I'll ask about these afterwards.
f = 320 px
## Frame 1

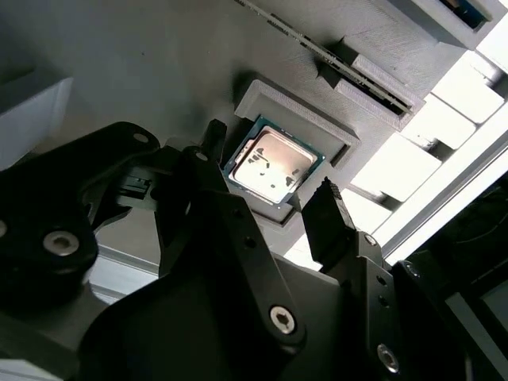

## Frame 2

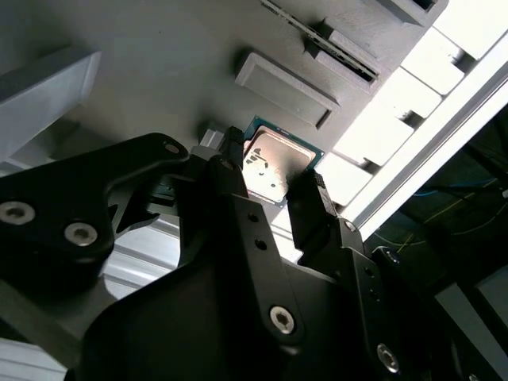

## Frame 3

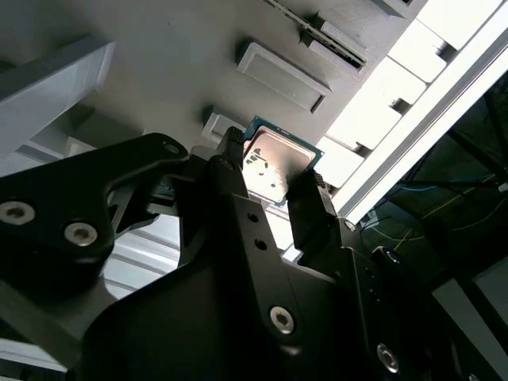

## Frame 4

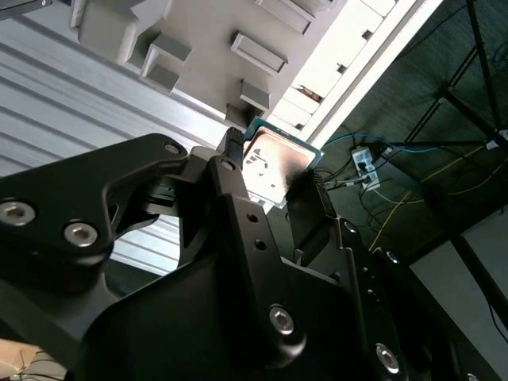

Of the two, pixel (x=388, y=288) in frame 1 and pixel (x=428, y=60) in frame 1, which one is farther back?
pixel (x=428, y=60) in frame 1
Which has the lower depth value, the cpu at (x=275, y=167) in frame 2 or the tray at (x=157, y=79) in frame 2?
cpu
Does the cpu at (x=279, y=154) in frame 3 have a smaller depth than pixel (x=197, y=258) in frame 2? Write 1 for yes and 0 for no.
0
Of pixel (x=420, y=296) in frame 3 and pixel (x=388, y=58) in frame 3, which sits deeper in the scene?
pixel (x=388, y=58) in frame 3
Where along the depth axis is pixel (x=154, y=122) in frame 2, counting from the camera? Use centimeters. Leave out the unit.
18.7
